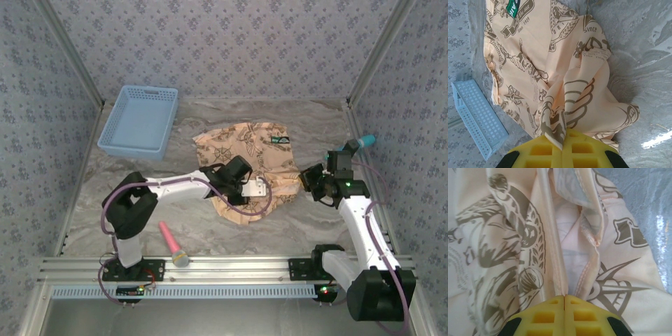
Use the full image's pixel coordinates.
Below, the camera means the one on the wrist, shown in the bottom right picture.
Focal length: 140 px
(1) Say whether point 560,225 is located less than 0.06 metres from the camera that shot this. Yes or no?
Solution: No
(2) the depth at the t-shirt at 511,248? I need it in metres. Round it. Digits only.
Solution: 0.12
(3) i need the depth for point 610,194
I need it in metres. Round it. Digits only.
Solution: 0.12
